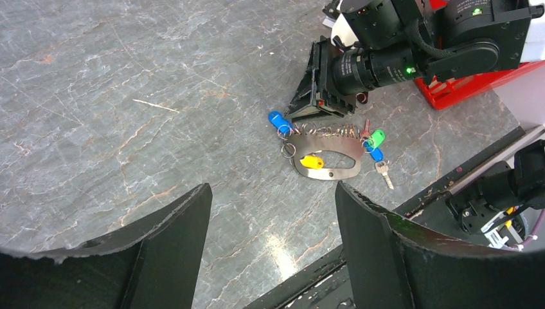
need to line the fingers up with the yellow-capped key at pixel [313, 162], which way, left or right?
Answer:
Right
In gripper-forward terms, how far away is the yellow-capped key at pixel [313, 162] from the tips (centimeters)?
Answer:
19.6 centimeters
